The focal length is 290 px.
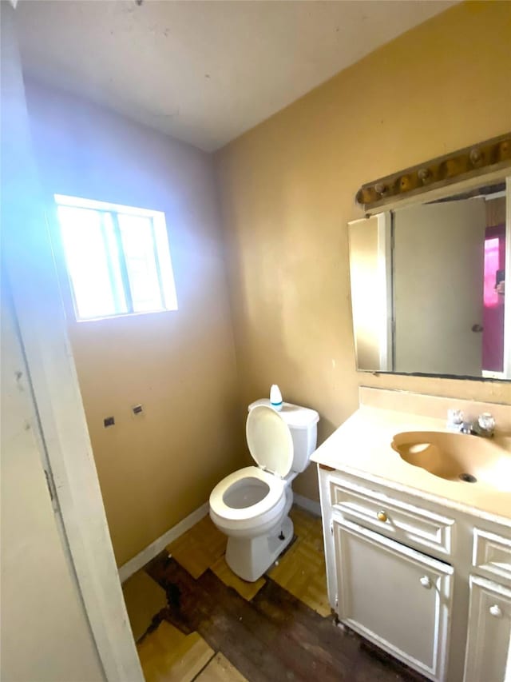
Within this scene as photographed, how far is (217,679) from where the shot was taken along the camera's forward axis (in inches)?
45.4

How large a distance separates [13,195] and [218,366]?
155 centimetres

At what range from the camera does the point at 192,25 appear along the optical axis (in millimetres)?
1021

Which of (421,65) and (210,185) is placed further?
(210,185)

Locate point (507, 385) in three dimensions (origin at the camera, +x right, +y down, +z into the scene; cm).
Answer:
(100, 18, 114)

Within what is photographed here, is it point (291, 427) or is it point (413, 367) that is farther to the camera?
point (291, 427)

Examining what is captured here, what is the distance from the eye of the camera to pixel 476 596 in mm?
857

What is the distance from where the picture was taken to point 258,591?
1.47 m

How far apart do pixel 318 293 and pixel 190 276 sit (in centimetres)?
79

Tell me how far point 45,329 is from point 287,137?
154 centimetres

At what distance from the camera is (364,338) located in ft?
4.81

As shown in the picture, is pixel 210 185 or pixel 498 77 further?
pixel 210 185

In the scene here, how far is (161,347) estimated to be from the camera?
1.68 metres

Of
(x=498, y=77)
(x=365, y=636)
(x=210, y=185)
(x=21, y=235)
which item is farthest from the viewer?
(x=210, y=185)

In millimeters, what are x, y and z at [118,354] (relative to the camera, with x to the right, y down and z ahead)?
(-717, 71, 1500)

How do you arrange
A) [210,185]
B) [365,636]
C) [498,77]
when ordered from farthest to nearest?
[210,185] → [365,636] → [498,77]

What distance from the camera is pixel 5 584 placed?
533 mm

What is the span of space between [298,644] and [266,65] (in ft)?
8.16

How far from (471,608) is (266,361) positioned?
139 cm

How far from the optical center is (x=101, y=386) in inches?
56.9

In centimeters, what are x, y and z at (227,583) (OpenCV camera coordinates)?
(-15, 129, 153)

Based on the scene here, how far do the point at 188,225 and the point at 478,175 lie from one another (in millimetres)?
1440

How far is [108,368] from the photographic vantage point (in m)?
1.46
